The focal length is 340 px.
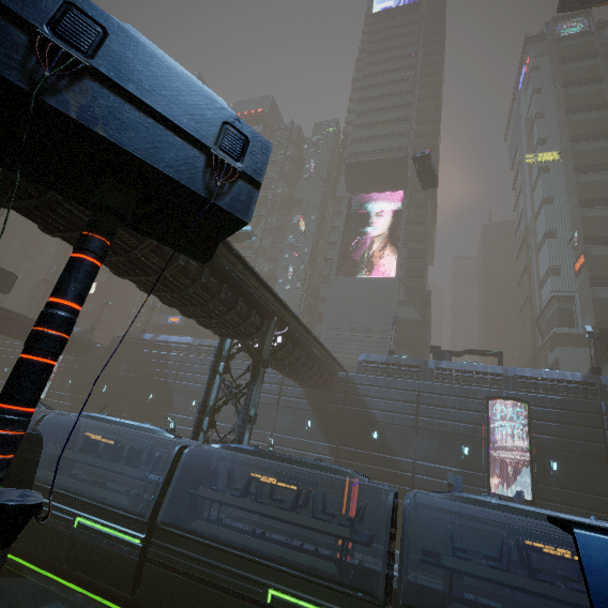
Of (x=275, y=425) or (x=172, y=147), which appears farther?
(x=275, y=425)

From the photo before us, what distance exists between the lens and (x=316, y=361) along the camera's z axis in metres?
25.4

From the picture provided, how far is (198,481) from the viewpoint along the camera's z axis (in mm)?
14153

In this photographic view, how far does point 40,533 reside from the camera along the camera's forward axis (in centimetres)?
1376

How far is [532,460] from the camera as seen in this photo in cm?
2297

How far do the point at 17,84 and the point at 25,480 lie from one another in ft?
34.9

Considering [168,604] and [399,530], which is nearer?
[168,604]

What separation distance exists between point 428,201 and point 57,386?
55.2 metres

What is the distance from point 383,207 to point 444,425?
173 feet

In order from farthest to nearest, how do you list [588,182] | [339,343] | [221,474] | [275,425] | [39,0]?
[588,182]
[339,343]
[275,425]
[221,474]
[39,0]

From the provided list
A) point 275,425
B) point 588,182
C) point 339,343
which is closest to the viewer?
point 275,425

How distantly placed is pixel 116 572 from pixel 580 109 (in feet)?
245

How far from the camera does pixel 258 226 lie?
191 ft

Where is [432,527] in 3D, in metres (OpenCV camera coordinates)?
(9.02, 15.57, 23.81)

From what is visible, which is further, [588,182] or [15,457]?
[588,182]

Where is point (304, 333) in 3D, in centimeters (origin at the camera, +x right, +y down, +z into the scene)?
(5, 187, 2198)

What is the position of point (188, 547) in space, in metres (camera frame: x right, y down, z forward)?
(-3.85, 8.16, 11.59)

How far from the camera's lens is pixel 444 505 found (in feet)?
78.4

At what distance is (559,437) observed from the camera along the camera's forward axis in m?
23.5

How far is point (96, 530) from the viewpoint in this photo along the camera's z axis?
12.9 metres

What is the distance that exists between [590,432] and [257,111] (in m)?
68.3

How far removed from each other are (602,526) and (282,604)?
30.2 feet

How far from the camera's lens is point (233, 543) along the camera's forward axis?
1173 cm
